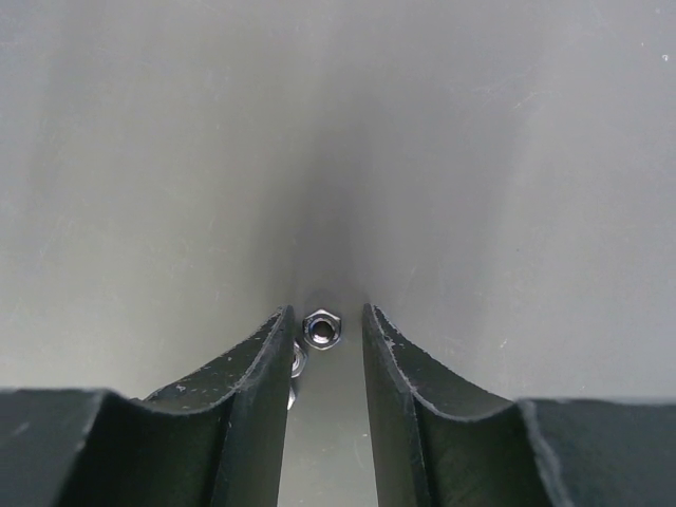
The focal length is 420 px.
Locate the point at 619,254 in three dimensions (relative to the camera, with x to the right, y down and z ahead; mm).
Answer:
(99, -1, 144)

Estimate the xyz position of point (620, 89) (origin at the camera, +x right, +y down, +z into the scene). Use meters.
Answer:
(0.096, -0.057, 0.139)

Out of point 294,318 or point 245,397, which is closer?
point 245,397

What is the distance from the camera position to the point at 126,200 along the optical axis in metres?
0.149

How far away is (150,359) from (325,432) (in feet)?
0.234

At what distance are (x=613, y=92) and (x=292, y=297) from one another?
0.131 metres

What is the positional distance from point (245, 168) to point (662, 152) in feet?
0.474

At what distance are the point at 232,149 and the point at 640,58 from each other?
0.142m

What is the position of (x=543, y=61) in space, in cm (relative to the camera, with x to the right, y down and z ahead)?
(7.0, -6.6, 13.9)

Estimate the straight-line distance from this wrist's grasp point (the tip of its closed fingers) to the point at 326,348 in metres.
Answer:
0.013

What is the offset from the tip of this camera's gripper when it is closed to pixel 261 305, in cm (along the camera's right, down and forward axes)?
(-2.4, -0.2, 0.2)

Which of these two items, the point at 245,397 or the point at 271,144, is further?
the point at 271,144

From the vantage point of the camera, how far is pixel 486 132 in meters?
0.142

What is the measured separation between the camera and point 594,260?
14.5 centimetres

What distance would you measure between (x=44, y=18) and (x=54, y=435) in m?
0.170

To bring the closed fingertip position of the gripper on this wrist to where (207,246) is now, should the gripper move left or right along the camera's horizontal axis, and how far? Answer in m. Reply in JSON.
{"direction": "left", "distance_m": 0.043}

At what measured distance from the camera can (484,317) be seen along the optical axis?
14.8 centimetres

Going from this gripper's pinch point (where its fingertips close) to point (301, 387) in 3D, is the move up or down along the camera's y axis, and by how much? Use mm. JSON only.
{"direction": "down", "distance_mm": 28}

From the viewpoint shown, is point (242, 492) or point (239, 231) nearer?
point (242, 492)

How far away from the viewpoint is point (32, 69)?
0.478 feet

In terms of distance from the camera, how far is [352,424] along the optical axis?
154 millimetres

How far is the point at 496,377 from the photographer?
0.493 ft

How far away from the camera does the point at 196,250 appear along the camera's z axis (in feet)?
0.491

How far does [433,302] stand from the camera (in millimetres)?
148

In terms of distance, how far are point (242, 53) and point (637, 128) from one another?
13.8 centimetres
